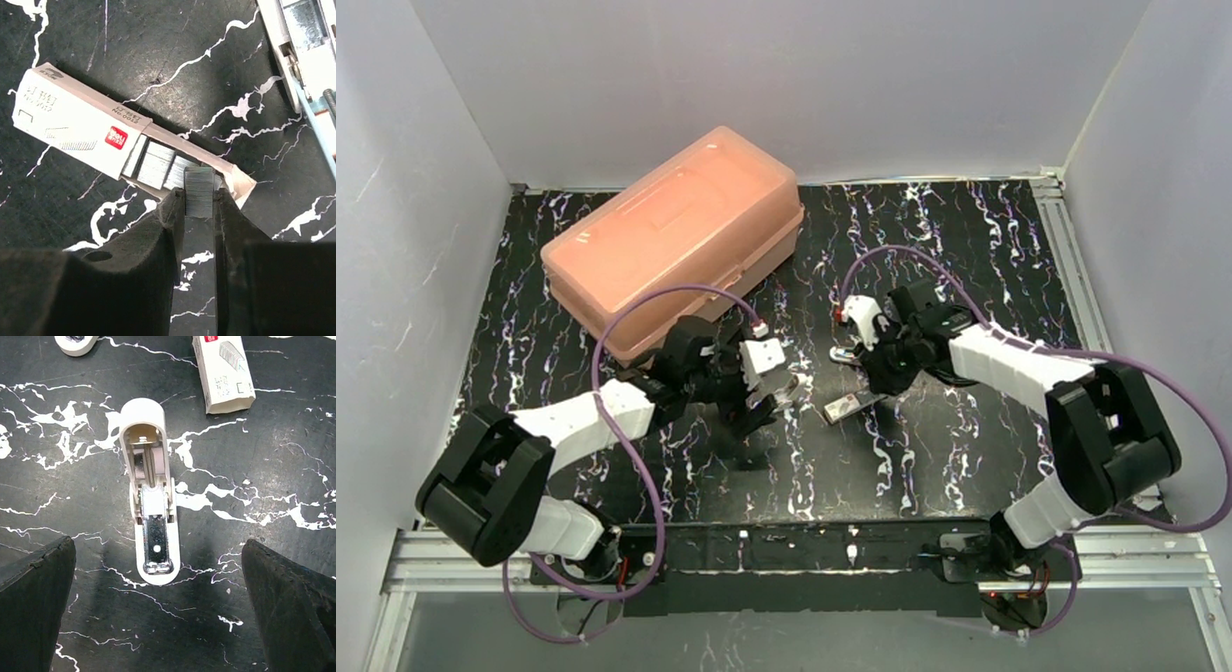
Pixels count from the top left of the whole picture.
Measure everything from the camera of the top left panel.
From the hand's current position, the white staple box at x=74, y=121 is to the left.
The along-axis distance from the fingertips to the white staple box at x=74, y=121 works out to 2.0 centimetres.
